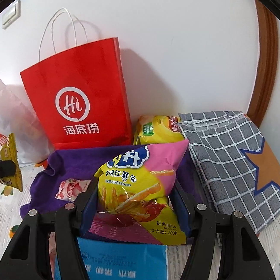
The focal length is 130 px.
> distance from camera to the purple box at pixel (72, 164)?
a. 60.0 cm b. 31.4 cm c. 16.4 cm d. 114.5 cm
b.
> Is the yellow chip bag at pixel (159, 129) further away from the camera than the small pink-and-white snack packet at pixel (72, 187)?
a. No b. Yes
b.
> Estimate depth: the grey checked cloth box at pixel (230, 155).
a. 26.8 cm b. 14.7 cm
a.
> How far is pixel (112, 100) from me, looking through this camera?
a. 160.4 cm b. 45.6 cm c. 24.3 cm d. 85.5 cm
c.
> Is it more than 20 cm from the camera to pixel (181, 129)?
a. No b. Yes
b.
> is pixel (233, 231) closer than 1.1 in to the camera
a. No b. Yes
a.
